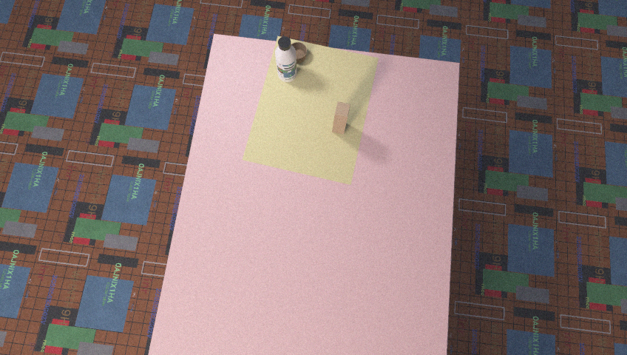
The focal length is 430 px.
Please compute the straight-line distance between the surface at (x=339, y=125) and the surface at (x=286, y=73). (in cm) 19.4 cm
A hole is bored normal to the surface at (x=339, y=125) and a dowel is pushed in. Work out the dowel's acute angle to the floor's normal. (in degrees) 90 deg
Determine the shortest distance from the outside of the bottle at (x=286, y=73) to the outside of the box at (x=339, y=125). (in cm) 15.5 cm
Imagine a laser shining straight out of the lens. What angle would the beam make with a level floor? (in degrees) 76 deg
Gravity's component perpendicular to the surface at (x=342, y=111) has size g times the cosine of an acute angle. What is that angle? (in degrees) 1 deg
